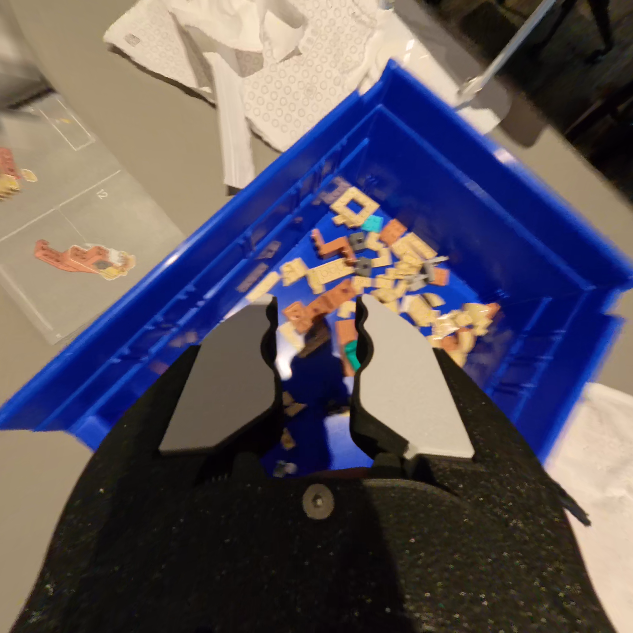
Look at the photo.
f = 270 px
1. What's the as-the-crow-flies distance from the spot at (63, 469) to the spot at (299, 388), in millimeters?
180 millimeters
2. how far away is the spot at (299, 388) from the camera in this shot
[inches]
8.8 inches
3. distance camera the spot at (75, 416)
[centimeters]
15.0 centimeters
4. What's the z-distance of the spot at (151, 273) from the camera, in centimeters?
12.7 centimeters
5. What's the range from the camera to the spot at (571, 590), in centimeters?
4.3 centimeters
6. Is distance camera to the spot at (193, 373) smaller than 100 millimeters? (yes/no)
yes
